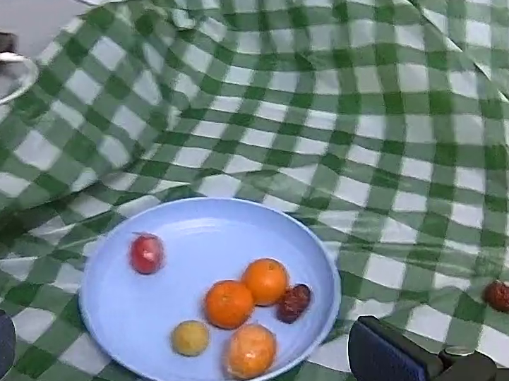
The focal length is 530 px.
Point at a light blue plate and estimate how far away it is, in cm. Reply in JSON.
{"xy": [188, 216], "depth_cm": 47.7}
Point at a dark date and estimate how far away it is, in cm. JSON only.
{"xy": [502, 295], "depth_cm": 37.2}
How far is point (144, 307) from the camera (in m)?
0.410
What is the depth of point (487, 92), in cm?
50.9
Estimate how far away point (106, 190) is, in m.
0.526
